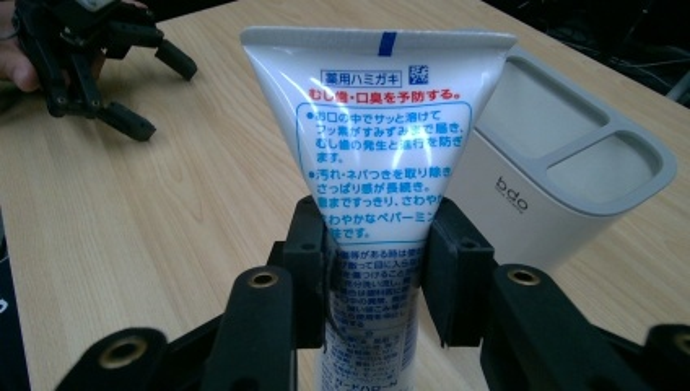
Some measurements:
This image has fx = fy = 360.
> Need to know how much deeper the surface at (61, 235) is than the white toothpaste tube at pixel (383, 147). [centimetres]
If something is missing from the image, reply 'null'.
18.7 centimetres
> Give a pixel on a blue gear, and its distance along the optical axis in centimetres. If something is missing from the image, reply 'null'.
null
